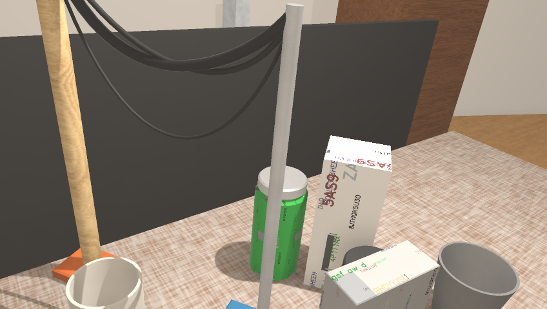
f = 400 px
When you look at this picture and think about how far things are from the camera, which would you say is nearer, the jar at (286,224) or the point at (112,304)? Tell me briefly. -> The nearer one is the point at (112,304).
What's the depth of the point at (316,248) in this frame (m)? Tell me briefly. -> Roughly 0.49 m from the viewpoint.
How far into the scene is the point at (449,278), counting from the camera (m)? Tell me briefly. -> Roughly 0.45 m.
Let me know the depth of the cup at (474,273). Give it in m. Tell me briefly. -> Maybe 0.51 m.
